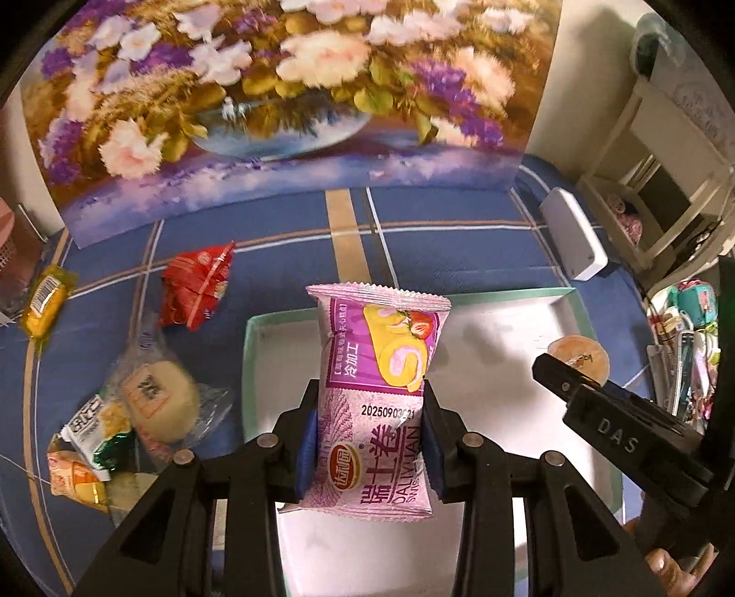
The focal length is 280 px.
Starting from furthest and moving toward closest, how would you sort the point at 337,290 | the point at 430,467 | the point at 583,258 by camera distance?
1. the point at 583,258
2. the point at 337,290
3. the point at 430,467

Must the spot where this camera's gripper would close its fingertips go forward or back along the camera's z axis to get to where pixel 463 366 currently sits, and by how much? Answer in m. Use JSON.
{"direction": "forward", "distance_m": 0.077}

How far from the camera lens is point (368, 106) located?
8.16 inches

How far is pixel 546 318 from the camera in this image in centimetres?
23.5

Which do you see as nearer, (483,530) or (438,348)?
(483,530)

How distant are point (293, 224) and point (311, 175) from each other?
0.057m

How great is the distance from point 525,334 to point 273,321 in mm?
211

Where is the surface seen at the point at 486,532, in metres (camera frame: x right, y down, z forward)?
(0.025, 0.045, 0.042)

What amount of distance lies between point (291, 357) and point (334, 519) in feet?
0.393

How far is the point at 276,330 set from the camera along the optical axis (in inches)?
7.59

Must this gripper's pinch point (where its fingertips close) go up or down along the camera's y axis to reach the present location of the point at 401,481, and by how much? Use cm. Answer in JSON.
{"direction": "down", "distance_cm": 2.4}

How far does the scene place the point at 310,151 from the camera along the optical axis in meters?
0.236

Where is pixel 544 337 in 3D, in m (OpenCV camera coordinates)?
(0.167, 0.021, 0.226)

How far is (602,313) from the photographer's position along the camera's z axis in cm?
25.1

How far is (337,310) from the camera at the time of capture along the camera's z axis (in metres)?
0.104

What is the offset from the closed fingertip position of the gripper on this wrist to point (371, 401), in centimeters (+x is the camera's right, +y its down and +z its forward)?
(0.2, -0.6, -3.9)

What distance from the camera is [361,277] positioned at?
234 mm

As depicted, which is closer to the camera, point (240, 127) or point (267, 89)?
point (267, 89)

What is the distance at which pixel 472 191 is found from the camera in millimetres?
303

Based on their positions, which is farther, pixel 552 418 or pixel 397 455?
pixel 552 418

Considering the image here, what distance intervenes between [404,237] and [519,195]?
0.199 m

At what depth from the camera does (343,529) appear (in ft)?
0.490

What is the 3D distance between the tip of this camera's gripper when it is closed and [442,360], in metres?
0.097

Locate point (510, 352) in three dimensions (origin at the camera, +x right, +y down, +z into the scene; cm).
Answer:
(12.3, 3.2, 21.6)

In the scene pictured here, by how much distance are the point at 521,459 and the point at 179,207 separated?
34.5 cm

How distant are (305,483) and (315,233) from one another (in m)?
0.222

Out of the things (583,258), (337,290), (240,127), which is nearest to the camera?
(337,290)
